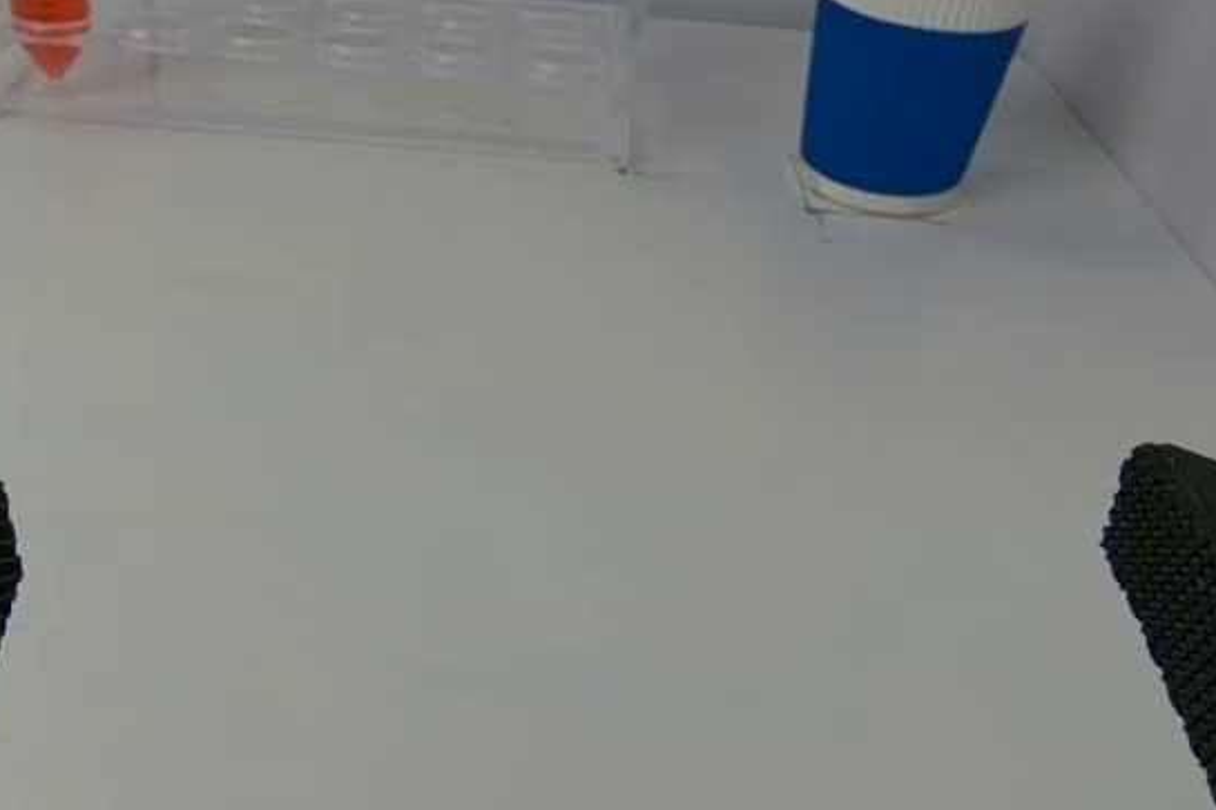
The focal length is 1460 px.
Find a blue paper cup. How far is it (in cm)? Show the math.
Pixel: (920, 7)
Edge pixels: (813, 44), (1008, 64)
Size in the image = √((1008 − 813)² + (64 − 44)²) = 196 px
Real size ≈ 6.3 cm
Depth = focal length × real size ÷ size in the image = 1460 × 6.3 ÷ 196 = 46.9 cm
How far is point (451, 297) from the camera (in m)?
0.44
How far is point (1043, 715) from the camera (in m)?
0.32
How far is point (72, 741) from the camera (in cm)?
29.0
